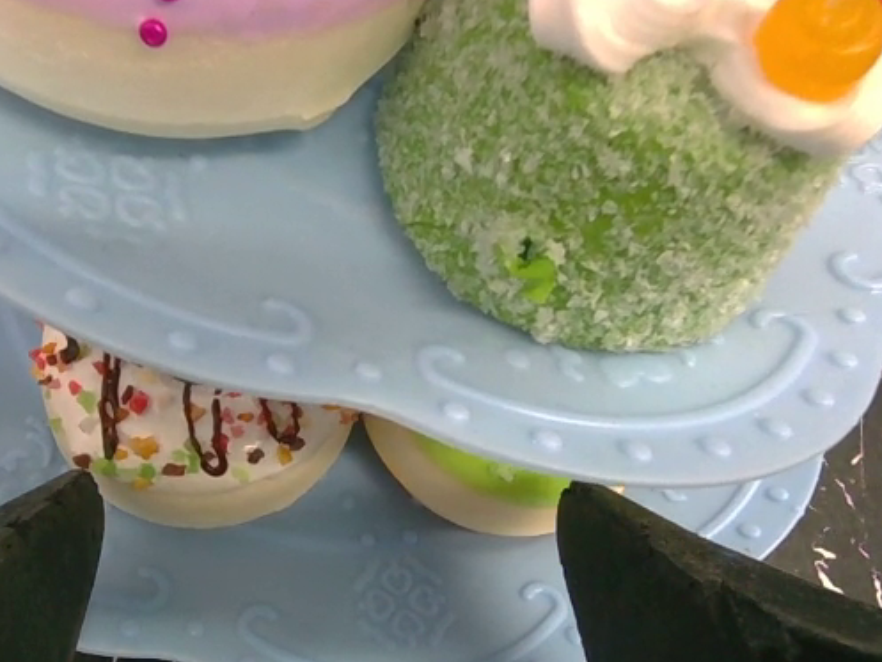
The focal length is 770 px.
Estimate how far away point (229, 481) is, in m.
0.15
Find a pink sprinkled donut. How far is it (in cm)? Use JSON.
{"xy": [158, 50], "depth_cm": 7.0}
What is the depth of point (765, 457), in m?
0.08
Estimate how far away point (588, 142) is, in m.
0.07
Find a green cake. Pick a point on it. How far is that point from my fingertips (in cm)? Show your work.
Where the fingertips would meet: pixel (328, 491), depth ≈ 14.9 cm
Green cake: pixel (602, 206), depth ≈ 7.7 cm
Ahead = object depth - fingertip depth = 7.7 - 14.9 = -7.2 cm
Right of the fingertips ≈ 2.9 cm
Down from the fingertips ≈ -3.7 cm
Straight-line distance = √(ahead² + right² + down²) = √((-7.2)² + 2.9² + (-3.7)²) = 8.6 cm
